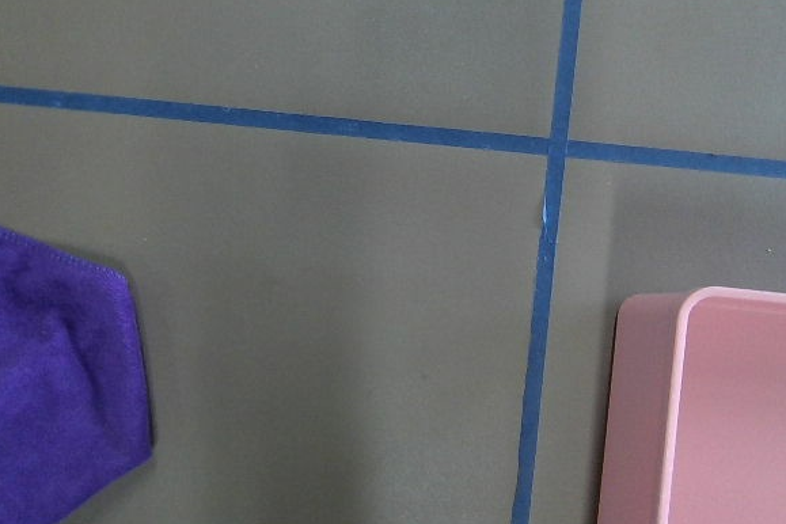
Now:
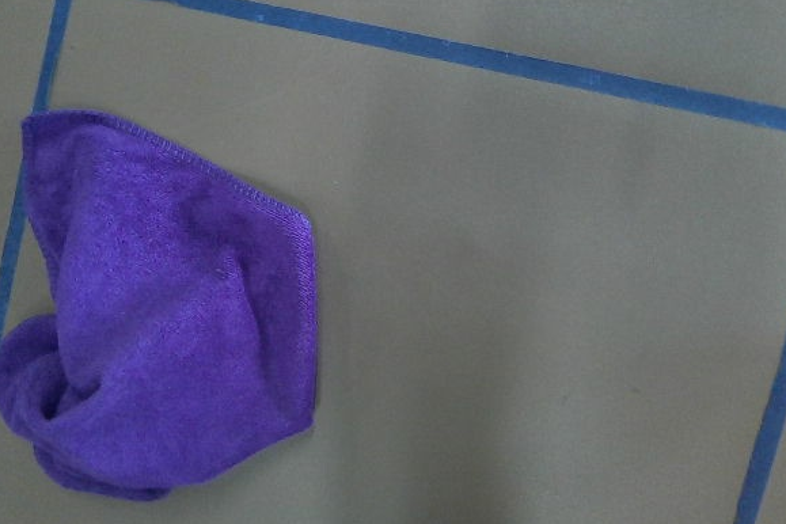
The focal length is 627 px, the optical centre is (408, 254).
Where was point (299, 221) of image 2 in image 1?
[114, 278]
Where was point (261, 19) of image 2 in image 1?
[59, 105]
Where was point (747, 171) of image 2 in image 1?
[481, 186]
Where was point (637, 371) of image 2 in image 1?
[423, 360]
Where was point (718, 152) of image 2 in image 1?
[457, 174]
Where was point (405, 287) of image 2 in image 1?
[220, 321]
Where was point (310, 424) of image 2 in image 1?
[148, 456]
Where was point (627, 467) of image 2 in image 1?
[428, 442]
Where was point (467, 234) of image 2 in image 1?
[267, 267]
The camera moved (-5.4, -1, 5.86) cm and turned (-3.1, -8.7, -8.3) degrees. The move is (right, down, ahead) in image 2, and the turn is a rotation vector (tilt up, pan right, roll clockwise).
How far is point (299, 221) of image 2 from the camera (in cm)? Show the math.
Match in image 1: (114, 278)
Lens distortion: small
Corrected for the turn = (114, 278) rotated by (3.1, 8.7, 8.3) degrees = (225, 210)
Disparity in x = 225 - 299 = -74 px
Pixels from centre = 225 - 408 = -183 px
Depth = (focal length · move right - pixels from centre · move ahead) / disparity = (627 · (-5.4) - (-183) · 5.86) / (-74) = (-3385.8 - (-1072.38)) / (-74) = -2313.42 / (-74) = 31.3 cm
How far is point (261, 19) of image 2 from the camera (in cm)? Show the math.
Match in image 1: (59, 105)
Lens distortion: small
Corrected for the turn = (59, 105) rotated by (3.1, 8.7, 8.3) degrees = (196, 40)
Disparity in x = 196 - 261 = -65 px
Pixels from centre = 196 - 408 = -212 px
Depth = (focal length · move right - pixels from centre · move ahead) / disparity = (627 · (-5.4) - (-212) · 5.86) / (-65) = (-3385.8 - (-1242.32)) / (-65) = -2143.48 / (-65) = 33.0 cm
